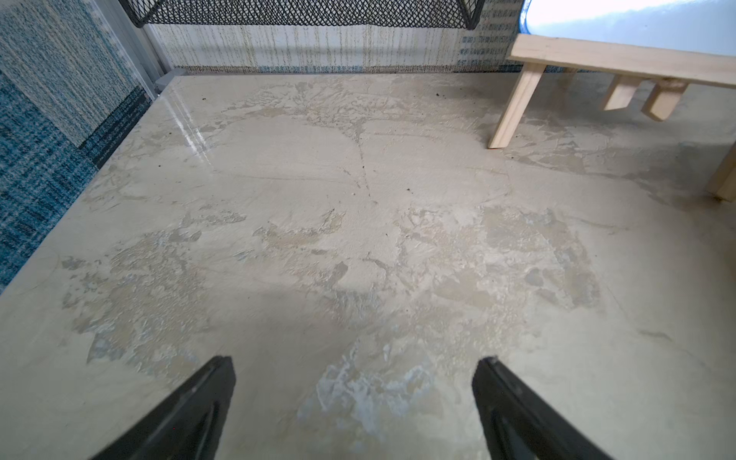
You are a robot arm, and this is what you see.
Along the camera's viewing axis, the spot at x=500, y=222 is 21 centimeters out.
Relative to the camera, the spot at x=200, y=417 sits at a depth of 8 centimeters.
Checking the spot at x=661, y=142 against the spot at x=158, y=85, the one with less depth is the spot at x=661, y=142.
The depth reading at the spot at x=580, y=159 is 25 centimeters.
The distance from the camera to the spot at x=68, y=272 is 19 centimeters.
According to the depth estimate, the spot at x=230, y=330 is 16 centimeters from the camera.
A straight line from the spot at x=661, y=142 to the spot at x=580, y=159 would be 10 centimeters long.
